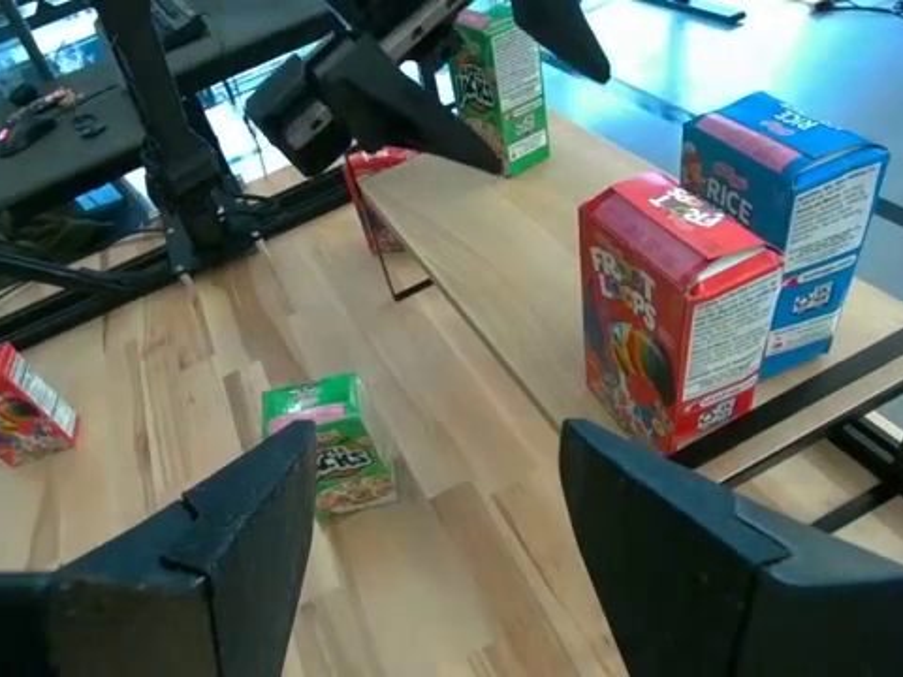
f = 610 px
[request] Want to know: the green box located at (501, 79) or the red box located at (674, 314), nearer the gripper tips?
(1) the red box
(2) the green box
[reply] (1) the red box
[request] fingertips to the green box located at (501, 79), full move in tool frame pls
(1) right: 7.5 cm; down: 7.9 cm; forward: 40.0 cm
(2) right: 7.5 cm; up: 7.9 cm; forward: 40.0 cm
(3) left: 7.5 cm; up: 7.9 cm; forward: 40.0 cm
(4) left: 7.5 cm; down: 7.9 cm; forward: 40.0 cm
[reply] (2) right: 7.5 cm; up: 7.9 cm; forward: 40.0 cm
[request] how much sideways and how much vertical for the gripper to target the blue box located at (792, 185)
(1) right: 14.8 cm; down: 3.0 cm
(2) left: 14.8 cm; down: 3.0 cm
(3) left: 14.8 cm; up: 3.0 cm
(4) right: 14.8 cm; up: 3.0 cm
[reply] (4) right: 14.8 cm; up: 3.0 cm
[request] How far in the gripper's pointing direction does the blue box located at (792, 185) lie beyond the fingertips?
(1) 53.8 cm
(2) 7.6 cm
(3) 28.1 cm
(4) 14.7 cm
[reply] (4) 14.7 cm
